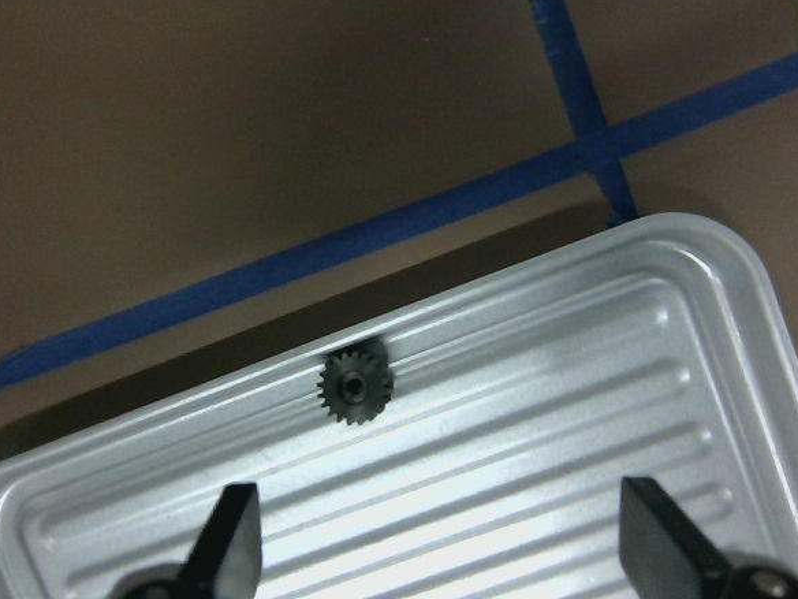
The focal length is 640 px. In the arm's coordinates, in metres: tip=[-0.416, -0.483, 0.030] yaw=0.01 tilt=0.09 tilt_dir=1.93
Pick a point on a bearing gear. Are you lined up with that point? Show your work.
Bearing gear: at (357, 380)
Spot straight below the gripper: (431, 449)
Error right in the image ≈ -0.023 m
Error up in the image ≈ 0.023 m
Image right, in the arm's axes = (cos(yaw), sin(yaw)) = (cos(0.01), sin(0.01)) = (1.000, 0.010)
Image up, in the arm's axes = (-sin(yaw), cos(yaw)) = (-0.010, 1.000)
Move = error right × image right + error up × image up = -0.023 × (1.000, 0.010) + 0.023 × (-0.010, 1.000) = (-0.023, 0.023) m
New position = tip + move = (-0.416, -0.483) + (-0.023, 0.023) = (-0.439, -0.460) m
Length of the move = √((-0.023)² + 0.023²) = 0.033 m
Lined up (within 0.02 m)? 0.033 ≥ 0.02, so no
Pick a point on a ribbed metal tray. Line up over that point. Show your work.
Ribbed metal tray: at (627, 352)
Spot straight below the gripper: (431, 449)
Error right in the image ≈ 0.060 m
Error up in the image ≈ 0.030 m
Image right, in the arm's axes = (cos(yaw), sin(yaw)) = (cos(0.01), sin(0.01)) = (1.000, 0.010)
Image up, in the arm's axes = (-sin(yaw), cos(yaw)) = (-0.010, 1.000)
Move = error right × image right + error up × image up = 0.060 × (1.000, 0.010) + 0.030 × (-0.010, 1.000) = (0.060, 0.031) m
New position = tip + move = (-0.416, -0.483) + (0.060, 0.031) = (-0.356, -0.452) m
Length of the move = √(0.060² + 0.031²) = 0.068 m
Lined up before moving (within 0.02 m)? 0.068 ≥ 0.02, so no
